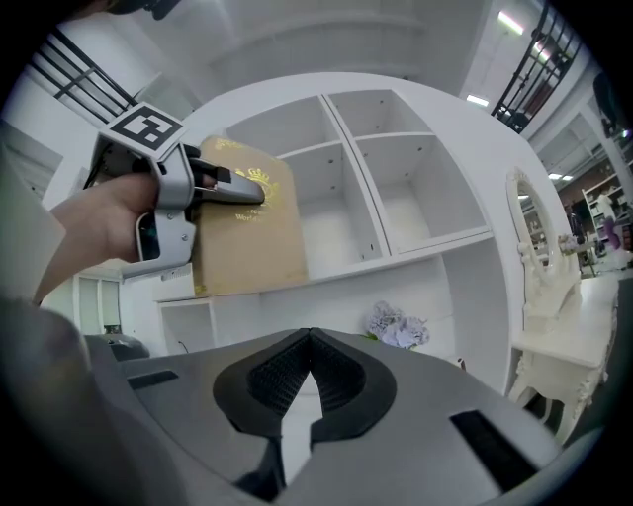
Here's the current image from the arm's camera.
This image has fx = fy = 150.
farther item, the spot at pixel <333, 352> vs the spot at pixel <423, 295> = spot at pixel <423, 295>
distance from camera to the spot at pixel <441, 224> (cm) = 40
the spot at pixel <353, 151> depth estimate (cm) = 32
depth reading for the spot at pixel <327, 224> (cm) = 54
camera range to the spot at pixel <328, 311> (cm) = 49
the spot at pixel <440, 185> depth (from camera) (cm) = 36
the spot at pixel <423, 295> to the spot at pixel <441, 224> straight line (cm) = 25
